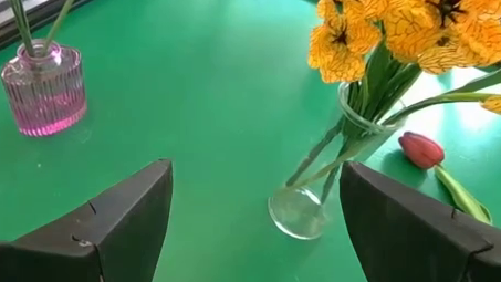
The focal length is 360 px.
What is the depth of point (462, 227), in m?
0.065
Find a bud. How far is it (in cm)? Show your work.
Position in the image: (424, 152)
Edges: (414, 163), (426, 138)
Size in the image = √((426 - 414)² + (163 - 138)²) = 28 px
Physical size ≈ 3.0 cm
Distance = focal length · physical size / size in the image = 360 · 3.0 / 28 = 38.6 cm
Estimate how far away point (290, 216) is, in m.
0.319
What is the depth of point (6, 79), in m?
0.291
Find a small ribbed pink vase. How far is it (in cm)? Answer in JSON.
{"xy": [42, 77], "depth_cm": 30.1}
